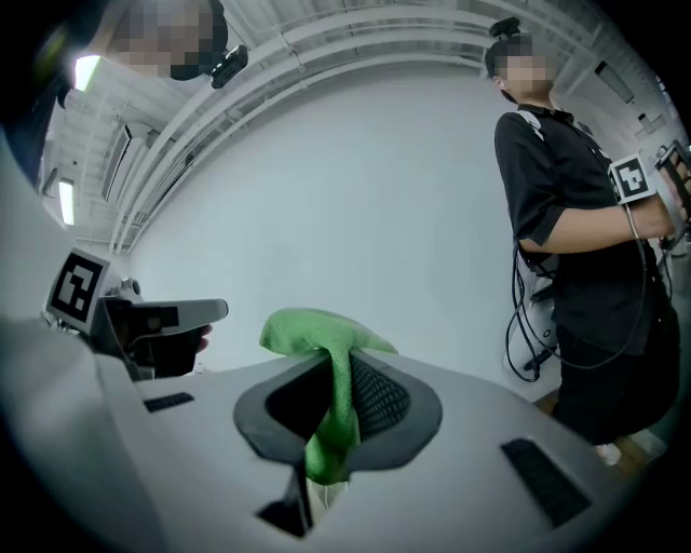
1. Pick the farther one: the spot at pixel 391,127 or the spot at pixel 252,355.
The spot at pixel 252,355.
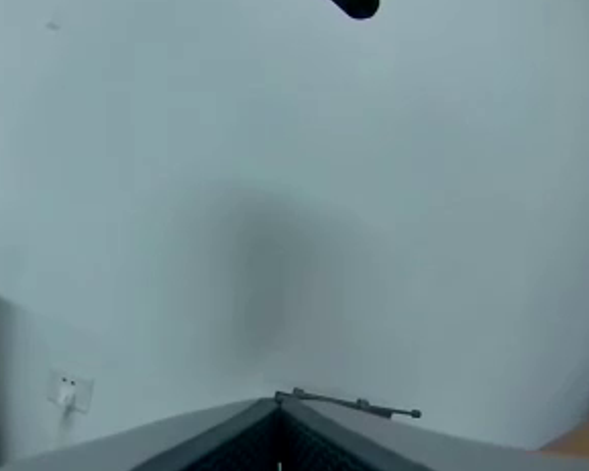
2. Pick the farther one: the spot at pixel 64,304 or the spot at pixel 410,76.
The spot at pixel 410,76.
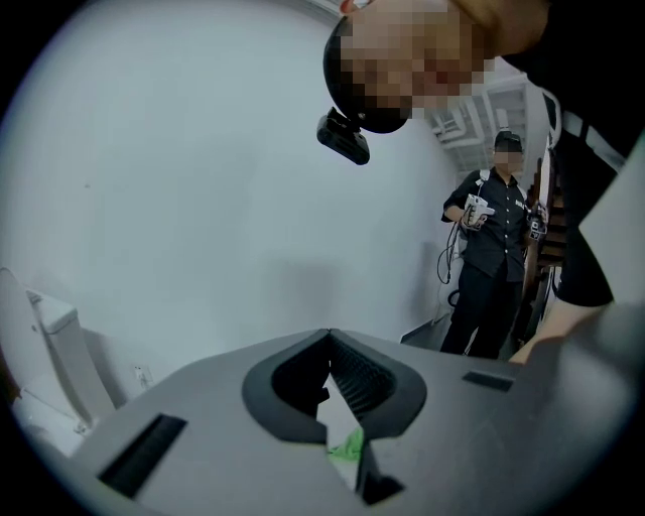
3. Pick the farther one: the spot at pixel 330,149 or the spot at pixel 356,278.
The spot at pixel 356,278.
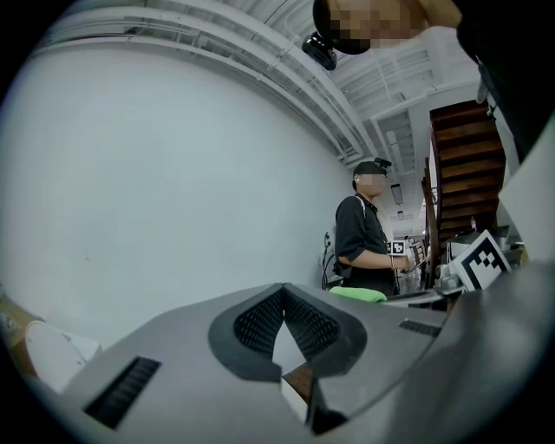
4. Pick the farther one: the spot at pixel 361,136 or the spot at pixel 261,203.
The spot at pixel 361,136.
